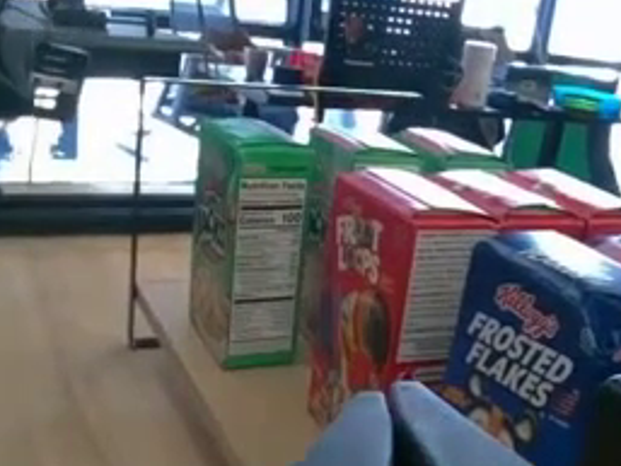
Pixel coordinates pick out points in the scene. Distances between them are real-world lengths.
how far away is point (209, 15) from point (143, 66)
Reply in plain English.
A string stretched from point (143, 66) to point (209, 15) would measure 2.712 metres.
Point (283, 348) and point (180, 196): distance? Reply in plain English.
In the real scene, point (283, 348) and point (180, 196) are separated by 0.446 metres, point to point.
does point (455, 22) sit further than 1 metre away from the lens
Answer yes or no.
Yes
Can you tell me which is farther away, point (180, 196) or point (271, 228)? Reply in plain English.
Depth comparison of point (180, 196) and point (271, 228): the farther is point (180, 196).
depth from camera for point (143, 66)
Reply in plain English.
In camera coordinates, point (143, 66) has a depth of 1.187 metres.
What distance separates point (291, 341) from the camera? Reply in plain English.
The distance between the lens and point (291, 341) is 0.426 metres.
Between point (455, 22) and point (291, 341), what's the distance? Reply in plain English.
The distance of point (455, 22) from point (291, 341) is about 2.404 metres.
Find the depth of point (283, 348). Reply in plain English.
The camera is separated from point (283, 348) by 0.427 metres.
